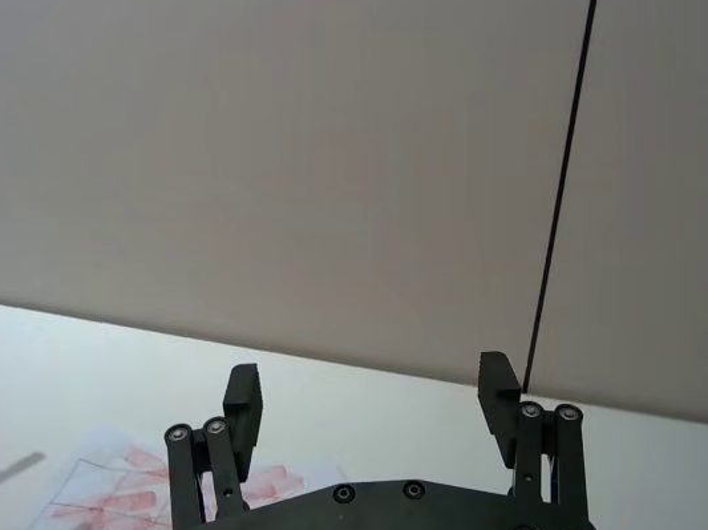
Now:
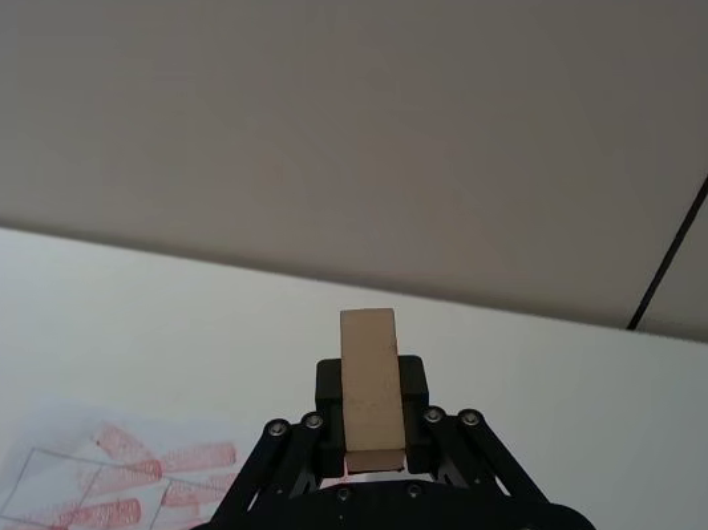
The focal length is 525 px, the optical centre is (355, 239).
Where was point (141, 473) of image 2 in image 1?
[157, 476]
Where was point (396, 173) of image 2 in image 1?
[347, 282]
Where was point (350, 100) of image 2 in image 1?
[318, 234]
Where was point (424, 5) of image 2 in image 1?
[360, 182]
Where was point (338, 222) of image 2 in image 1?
[308, 319]
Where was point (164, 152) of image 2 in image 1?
[194, 267]
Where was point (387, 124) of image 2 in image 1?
[340, 250]
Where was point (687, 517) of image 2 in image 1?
hidden
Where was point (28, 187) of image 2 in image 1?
[87, 294]
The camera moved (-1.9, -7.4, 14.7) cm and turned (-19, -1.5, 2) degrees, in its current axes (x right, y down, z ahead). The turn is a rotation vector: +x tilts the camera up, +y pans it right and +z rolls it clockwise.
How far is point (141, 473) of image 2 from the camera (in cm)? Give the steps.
Match in image 1: (157, 476)
Lens distortion: small
Corrected for the turn = (157, 476) rotated by (19, 1.5, -2) degrees = (194, 292)
Parallax in y = 292 - 473 = -181 px
Pixels from centre = 292 - 239 = 53 px
Depth = (focal length · move down - pixels from centre · move ahead) / parallax = (525 · (-7.4) - 53 · 14.7) / (-181) = (-3885 - 779.1) / (-181) = -4664.1 / (-181) = 25.8 cm
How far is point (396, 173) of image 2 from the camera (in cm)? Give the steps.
Match in image 1: (347, 282)
Lens distortion: small
Corrected for the turn = (347, 282) rotated by (19, 1.5, -2) degrees = (359, 105)
Parallax in y = 105 - 173 = -68 px
Pixels from centre = 105 - 239 = -134 px
Depth = (focal length · move down - pixels from centre · move ahead) / parallax = (525 · (-7.4) - (-134) · 14.7) / (-68) = (-3885 - (-1969.8)) / (-68) = -1915.2 / (-68) = 28.2 cm
